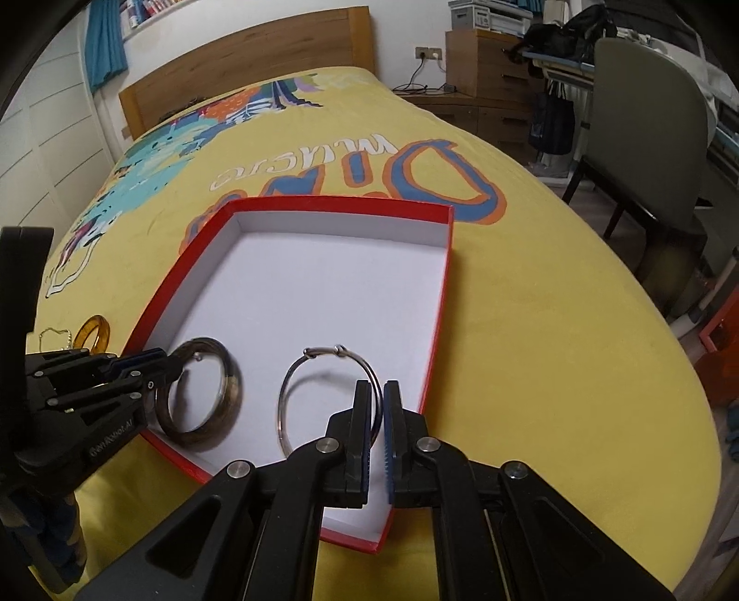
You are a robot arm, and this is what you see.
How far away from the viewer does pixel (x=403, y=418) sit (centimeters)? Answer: It's 9.3 centimeters away.
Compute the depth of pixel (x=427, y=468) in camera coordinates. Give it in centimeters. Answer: Pixel (x=427, y=468) sits about 7.3 centimeters away.
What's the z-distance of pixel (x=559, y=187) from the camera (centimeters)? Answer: The camera is 128.1 centimeters from pixel (x=559, y=187).
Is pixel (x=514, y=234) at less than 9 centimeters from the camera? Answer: no
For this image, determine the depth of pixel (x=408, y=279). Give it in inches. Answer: 7.8 inches, roughly.
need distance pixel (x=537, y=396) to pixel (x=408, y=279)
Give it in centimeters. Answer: It's about 11.5 centimeters.
